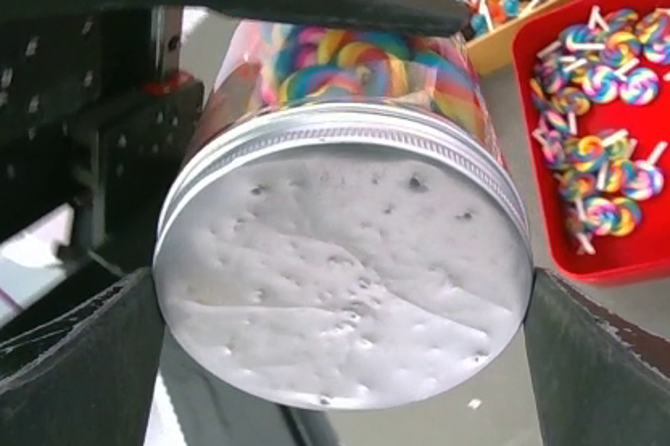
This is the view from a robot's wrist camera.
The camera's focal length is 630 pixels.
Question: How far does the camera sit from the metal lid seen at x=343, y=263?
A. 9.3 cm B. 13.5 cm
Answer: B. 13.5 cm

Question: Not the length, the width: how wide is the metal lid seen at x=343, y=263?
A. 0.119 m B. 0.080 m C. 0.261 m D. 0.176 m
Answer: B. 0.080 m

